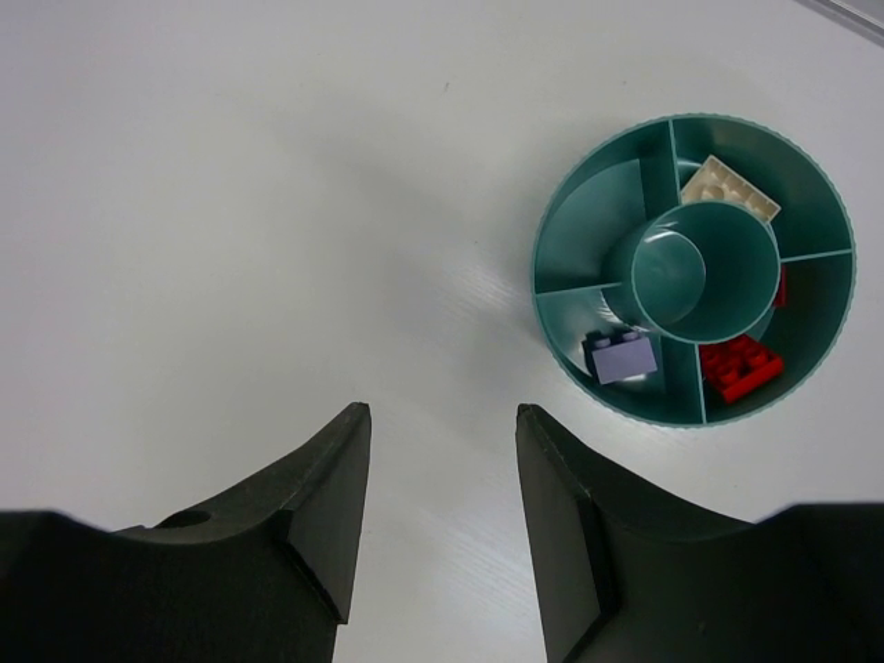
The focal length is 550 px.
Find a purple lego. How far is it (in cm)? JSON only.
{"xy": [625, 358], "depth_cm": 29.6}
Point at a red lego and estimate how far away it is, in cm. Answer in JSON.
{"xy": [738, 365], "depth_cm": 27.1}
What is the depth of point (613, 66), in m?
0.34
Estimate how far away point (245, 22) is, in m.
0.37
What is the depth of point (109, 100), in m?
0.39
